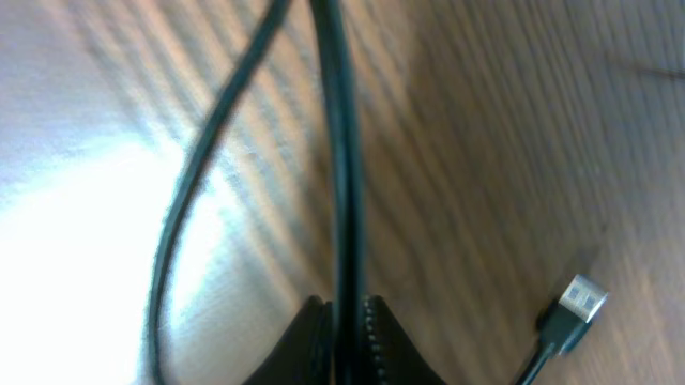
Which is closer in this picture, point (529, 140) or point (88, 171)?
point (88, 171)

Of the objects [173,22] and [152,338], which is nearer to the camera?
[173,22]

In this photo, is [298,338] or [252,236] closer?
[298,338]

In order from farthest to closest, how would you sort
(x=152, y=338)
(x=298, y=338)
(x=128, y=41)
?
(x=152, y=338) → (x=128, y=41) → (x=298, y=338)

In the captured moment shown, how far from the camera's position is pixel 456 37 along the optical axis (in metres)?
0.12

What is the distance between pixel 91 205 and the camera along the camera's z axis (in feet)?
0.36

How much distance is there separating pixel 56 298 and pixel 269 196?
79 millimetres

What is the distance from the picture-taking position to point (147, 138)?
0.352 feet

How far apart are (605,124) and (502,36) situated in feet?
0.18

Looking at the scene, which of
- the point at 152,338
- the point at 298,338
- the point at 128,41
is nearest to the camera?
the point at 298,338

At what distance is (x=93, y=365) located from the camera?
0.12 m

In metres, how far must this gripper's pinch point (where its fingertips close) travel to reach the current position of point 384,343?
0.03

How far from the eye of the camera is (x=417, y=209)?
0.13 metres

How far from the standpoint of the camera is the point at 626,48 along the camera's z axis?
12.6 centimetres

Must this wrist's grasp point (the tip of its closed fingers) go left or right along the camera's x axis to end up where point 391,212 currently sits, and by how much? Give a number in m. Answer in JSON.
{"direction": "right", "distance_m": 0.018}

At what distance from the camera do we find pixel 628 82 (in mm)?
130

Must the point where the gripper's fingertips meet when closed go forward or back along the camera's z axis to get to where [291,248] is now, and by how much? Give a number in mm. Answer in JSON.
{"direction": "forward", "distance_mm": 28}

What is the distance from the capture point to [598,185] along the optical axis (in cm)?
13.8

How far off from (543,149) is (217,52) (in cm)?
11.9

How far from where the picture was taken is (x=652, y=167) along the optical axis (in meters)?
0.14

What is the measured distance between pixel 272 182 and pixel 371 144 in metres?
0.04

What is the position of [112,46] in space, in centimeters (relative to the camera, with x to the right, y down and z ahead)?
(-6.8, -4.3, 10.1)

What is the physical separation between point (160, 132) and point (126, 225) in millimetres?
33

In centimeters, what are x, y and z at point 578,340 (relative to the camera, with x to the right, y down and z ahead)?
(9.8, 6.2, 14.4)

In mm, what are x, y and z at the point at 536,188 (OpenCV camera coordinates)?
(74, -2, 133)

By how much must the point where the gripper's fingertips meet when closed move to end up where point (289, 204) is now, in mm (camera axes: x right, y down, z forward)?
(-18, -30, 25)

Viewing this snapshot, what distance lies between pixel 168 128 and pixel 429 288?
109 mm
